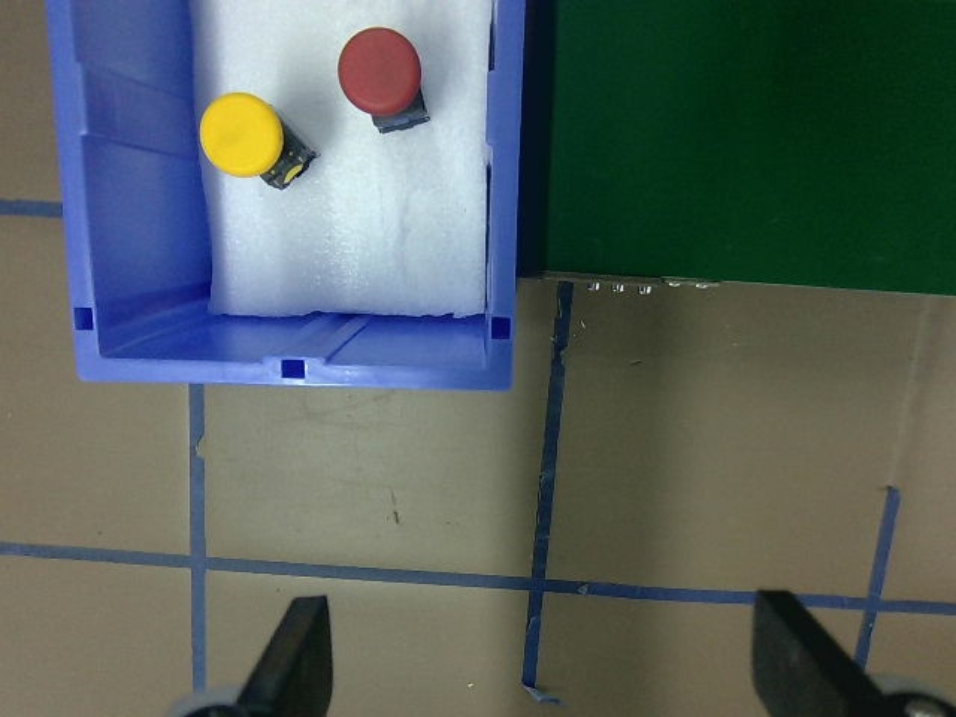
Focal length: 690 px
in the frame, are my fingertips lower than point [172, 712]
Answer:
No.
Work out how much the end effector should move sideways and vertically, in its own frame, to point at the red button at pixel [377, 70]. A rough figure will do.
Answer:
You'd move 6 cm to the left and 17 cm up.
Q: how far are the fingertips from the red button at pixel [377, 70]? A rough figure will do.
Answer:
That's about 26 cm.
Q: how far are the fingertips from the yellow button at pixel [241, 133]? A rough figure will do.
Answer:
That's about 26 cm.
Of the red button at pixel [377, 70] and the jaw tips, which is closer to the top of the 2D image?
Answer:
The red button at pixel [377, 70] is closer to the top edge than the jaw tips.
